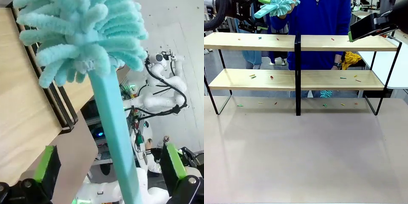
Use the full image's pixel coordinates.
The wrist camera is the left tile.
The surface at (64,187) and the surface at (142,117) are 6 ft apart.
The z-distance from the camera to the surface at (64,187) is 2 ft.
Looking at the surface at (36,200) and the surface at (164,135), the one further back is the surface at (164,135).
